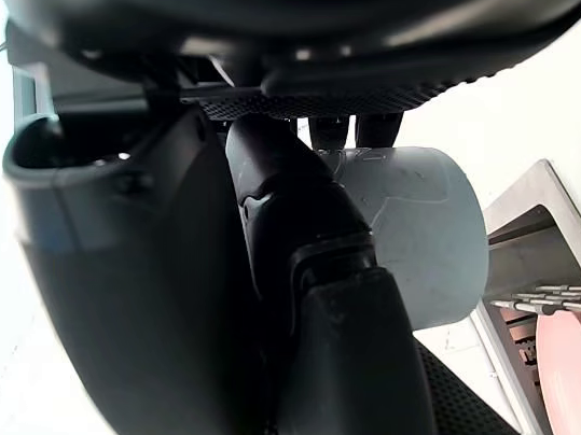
* **less depth (the point at 467,246 vs the point at 109,74):** The point at 109,74
* **less depth (the point at 432,320 vs the point at 286,24):** The point at 286,24
* **less depth (the point at 124,294 vs the point at 346,102):** The point at 124,294
* **range the point at 238,82 to the point at 432,320:** 0.08 m
* **the point at 238,82 distance from lens:** 0.06 m
